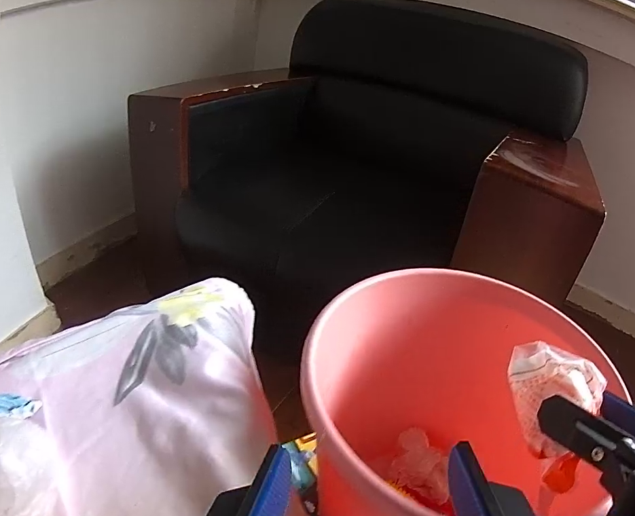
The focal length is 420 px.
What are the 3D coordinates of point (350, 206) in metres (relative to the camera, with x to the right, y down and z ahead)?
(0.062, -0.101, 0.816)

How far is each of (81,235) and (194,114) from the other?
2.223ft

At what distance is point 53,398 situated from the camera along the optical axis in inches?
8.97

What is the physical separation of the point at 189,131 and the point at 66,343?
60.4 centimetres

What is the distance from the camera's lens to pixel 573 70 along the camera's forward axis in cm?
82.6

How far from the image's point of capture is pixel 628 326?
1.11 metres

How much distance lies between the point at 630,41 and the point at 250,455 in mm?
1252

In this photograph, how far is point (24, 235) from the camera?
78.8 centimetres

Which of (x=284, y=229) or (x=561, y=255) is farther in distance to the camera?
(x=284, y=229)

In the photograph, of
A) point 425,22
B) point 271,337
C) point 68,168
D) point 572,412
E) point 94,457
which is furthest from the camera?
point 68,168

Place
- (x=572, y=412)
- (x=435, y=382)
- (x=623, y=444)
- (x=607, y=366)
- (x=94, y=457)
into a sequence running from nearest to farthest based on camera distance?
(x=623, y=444) < (x=572, y=412) < (x=94, y=457) < (x=607, y=366) < (x=435, y=382)

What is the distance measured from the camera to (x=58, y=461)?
194 millimetres

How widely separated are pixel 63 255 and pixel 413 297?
116.3cm

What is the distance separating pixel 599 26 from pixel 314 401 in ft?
3.94

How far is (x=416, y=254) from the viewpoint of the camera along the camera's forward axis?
0.69 metres

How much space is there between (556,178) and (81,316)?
43.34 inches

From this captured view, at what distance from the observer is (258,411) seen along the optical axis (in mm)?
233

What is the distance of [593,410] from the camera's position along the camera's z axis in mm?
152

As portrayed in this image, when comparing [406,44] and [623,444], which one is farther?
[406,44]

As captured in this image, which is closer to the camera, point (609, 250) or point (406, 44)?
point (406, 44)

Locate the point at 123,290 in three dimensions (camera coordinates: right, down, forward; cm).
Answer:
(-54.2, 6.8, 108.4)

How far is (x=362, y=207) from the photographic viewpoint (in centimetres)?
81.7

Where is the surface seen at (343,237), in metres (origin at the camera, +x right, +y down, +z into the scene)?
(0.043, -0.035, 0.713)
